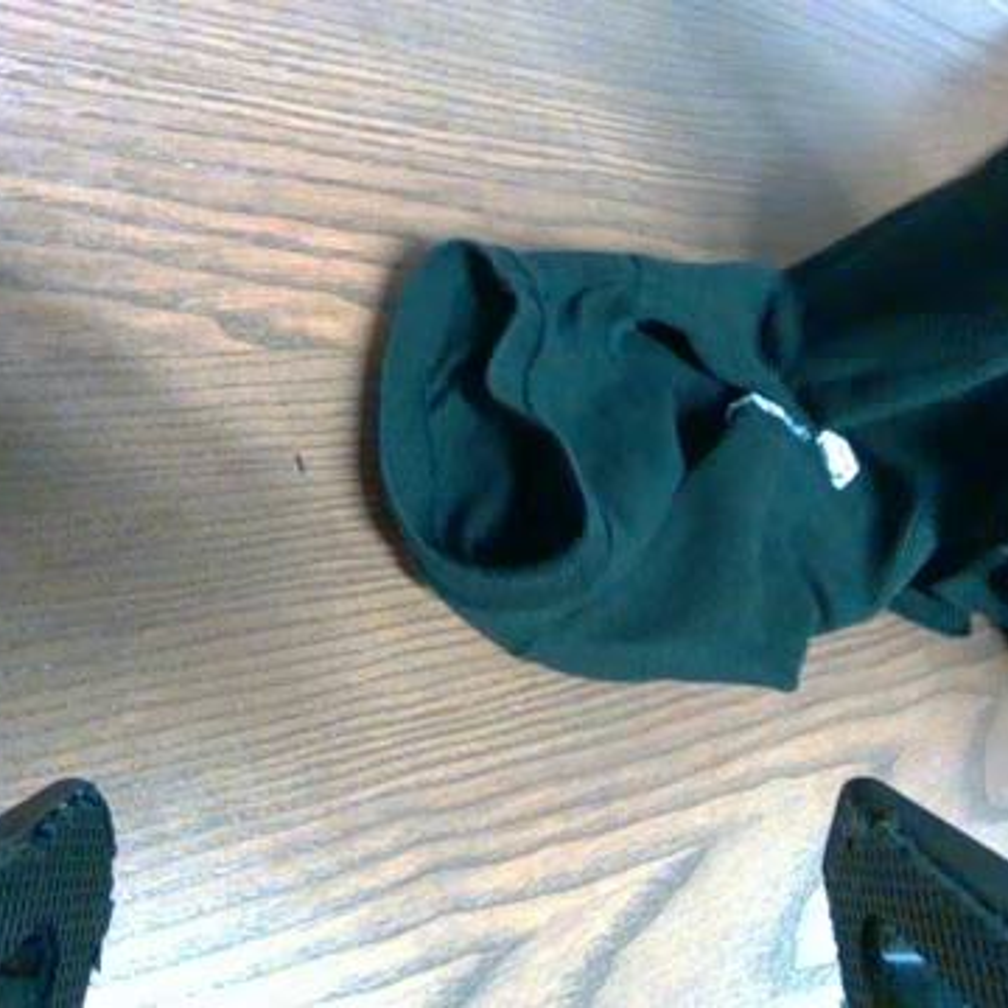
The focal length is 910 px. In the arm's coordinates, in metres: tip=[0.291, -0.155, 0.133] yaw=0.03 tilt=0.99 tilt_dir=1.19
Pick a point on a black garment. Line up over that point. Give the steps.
Black garment: at (947, 424)
Where the gripper would land: (122, 865)
Error right in the picture ≈ 0.272 m
Error up in the picture ≈ 0.166 m
Picture right, in the arm's axes = (cos(yaw), sin(yaw)) = (cos(0.03), sin(0.03)) = (1.000, 0.030)
Picture up, in the arm's axes = (-sin(yaw), cos(yaw)) = (-0.030, 1.000)
Move = error right * picture right + error up * picture up = 0.272 * (1.000, 0.030) + 0.166 * (-0.030, 1.000) = (0.267, 0.174) m
New position = tip + move = (0.291, -0.155) + (0.267, 0.174) = (0.558, 0.019) m
Length of the move = sqrt(0.267^2 + 0.174^2) = 0.319 m
Lined up to begin with (within 0.02 m)? 0.319 >= 0.02, so no
